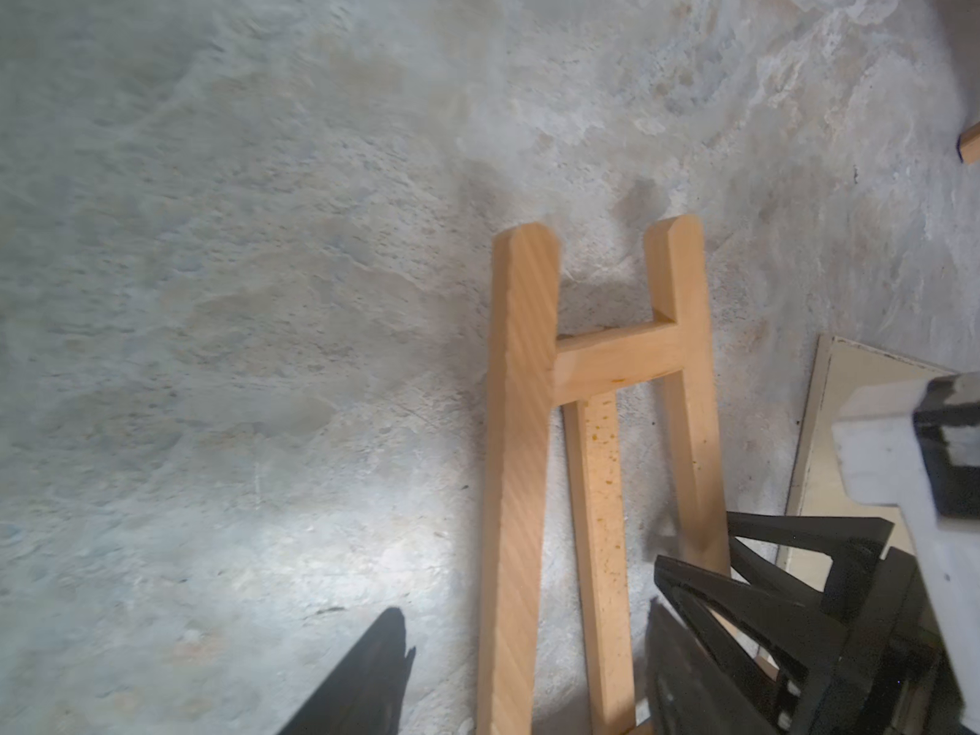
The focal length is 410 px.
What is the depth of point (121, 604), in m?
0.12
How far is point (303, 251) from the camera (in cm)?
12.7
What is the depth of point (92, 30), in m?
0.10
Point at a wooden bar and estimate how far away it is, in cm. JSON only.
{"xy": [588, 417], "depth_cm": 16.7}
